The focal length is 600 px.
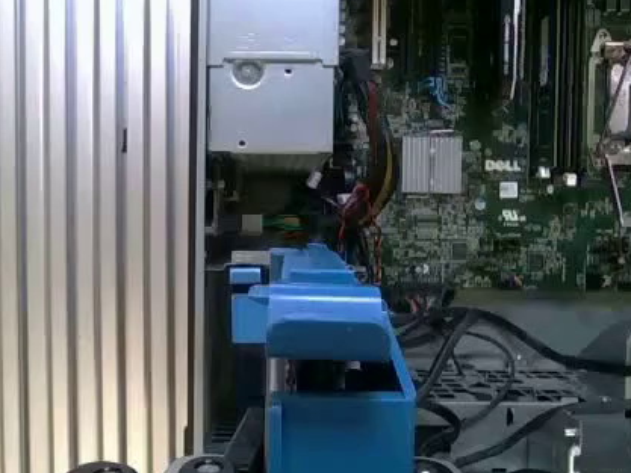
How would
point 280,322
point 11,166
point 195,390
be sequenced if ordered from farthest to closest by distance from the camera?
1. point 11,166
2. point 195,390
3. point 280,322

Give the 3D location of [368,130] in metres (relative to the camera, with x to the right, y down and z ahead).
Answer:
(0.033, -0.067, 0.384)

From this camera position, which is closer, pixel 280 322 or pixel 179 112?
pixel 280 322

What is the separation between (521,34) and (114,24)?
288 mm

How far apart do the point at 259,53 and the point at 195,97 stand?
0.038 meters

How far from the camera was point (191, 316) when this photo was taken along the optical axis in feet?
0.969

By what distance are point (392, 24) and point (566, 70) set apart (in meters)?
0.130

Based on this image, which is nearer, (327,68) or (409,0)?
(327,68)

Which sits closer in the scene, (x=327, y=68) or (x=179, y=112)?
(x=327, y=68)

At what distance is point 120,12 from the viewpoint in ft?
1.461

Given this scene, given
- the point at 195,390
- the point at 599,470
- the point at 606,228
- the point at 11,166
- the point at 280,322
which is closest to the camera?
the point at 280,322

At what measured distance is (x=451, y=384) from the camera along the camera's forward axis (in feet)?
1.388

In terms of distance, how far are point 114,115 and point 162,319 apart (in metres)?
0.160

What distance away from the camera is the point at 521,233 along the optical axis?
462 mm

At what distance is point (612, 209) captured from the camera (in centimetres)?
46.9

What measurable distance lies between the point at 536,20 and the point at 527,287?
0.639ft

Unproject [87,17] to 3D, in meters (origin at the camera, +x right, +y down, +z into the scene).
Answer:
(-0.173, -0.167, 0.442)

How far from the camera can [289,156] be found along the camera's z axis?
30.9 cm

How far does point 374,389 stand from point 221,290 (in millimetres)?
226

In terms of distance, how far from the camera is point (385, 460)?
0.098 metres

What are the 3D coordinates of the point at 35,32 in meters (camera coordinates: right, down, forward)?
(-0.211, -0.155, 0.436)

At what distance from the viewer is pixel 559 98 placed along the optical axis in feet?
1.471

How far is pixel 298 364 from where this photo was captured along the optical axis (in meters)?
0.103
